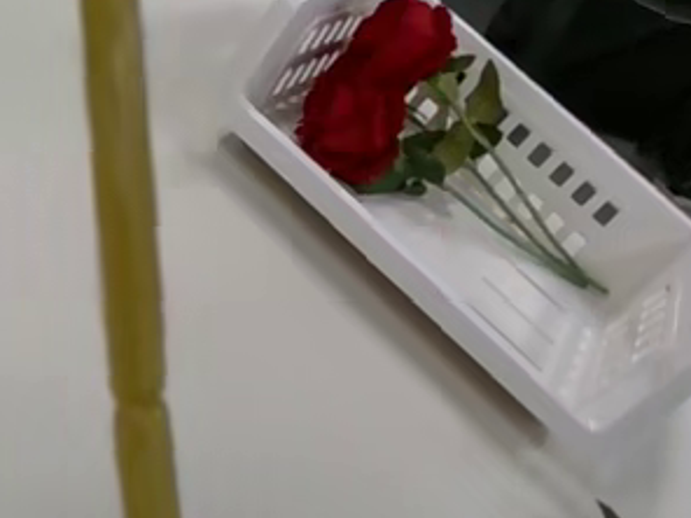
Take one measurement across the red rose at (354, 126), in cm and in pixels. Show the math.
Physical span ≈ 7.6 cm
Edges: (306, 101), (398, 149)
Apparent span = √((398 − 306)² + (149 − 101)²) = 104 px
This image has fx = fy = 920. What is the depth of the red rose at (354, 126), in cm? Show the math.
Depth = focal length × physical span / apparent span = 920 × 7.6 / 104 = 67.2 cm
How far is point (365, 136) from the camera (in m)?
0.671
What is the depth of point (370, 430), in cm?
51.9
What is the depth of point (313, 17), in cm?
66.6
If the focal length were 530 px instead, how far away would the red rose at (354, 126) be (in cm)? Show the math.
Depth = focal length × physical span / apparent span = 530 × 7.6 / 104 = 38.7 cm
